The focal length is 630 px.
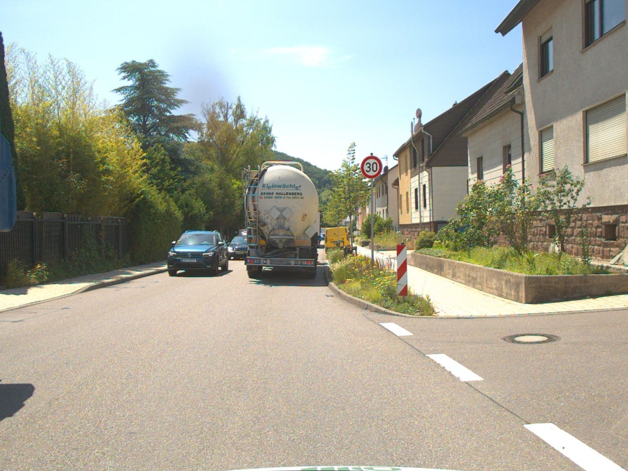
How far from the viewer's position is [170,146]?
53.3m

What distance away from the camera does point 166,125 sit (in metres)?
56.4

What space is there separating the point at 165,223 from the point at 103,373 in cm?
2648

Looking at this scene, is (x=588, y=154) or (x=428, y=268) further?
(x=428, y=268)

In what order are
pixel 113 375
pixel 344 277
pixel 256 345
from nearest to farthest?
pixel 113 375, pixel 256 345, pixel 344 277

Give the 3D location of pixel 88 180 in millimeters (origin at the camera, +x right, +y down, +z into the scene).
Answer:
(-8090, -1871, 22729)

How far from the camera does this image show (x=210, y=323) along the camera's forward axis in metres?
11.2

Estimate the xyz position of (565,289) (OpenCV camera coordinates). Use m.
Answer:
(4.71, 0.97, 11.84)

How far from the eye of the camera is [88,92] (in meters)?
21.4

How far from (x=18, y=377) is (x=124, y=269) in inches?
740

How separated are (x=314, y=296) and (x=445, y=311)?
505cm

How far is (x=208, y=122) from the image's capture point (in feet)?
214

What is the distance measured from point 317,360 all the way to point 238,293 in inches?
377

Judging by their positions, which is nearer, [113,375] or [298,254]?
[113,375]

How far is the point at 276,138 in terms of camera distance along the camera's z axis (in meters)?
69.5

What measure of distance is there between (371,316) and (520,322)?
9.76 ft

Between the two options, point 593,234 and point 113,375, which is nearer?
point 113,375

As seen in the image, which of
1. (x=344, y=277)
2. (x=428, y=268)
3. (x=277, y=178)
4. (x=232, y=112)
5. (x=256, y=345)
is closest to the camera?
(x=256, y=345)

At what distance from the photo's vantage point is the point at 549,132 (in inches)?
734

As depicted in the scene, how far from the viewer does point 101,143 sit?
24.4 m

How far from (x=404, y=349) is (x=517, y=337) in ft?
5.98

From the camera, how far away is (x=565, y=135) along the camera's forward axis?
56.3 feet

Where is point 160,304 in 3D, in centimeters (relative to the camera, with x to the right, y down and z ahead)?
(-344, 149, 1427)
